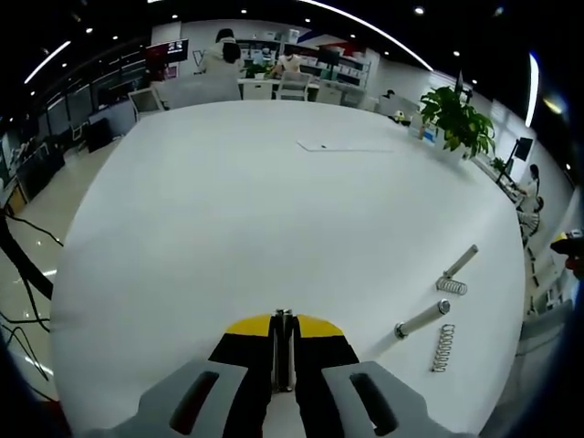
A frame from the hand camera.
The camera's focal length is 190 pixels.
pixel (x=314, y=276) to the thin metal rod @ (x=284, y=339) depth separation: 2.6 inches
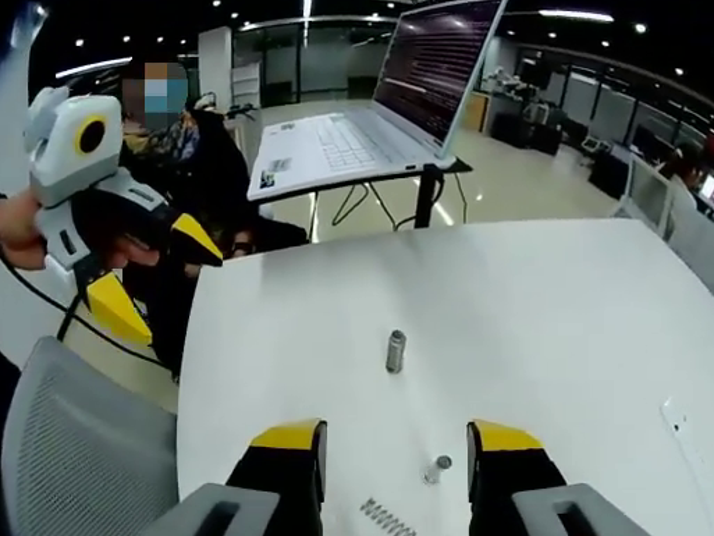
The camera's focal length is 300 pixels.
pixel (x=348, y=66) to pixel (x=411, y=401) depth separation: 172.0 inches
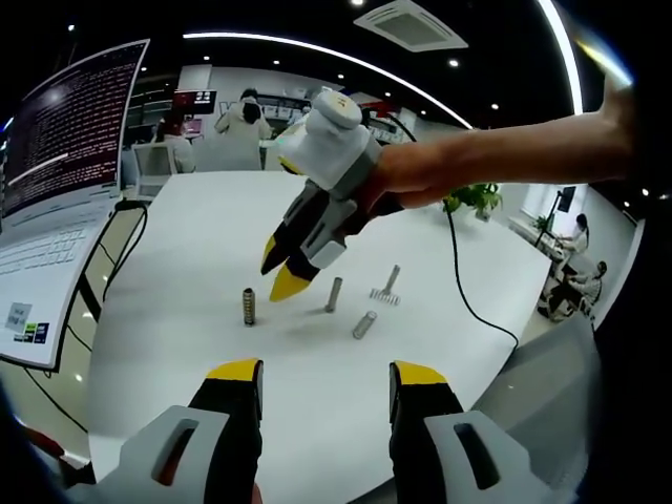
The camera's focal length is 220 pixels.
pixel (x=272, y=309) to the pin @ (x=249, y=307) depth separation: 2.1 inches
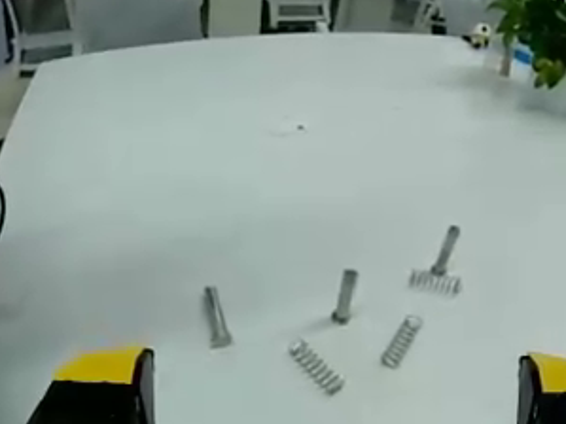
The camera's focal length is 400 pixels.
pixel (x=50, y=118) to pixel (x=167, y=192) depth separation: 6.1 inches
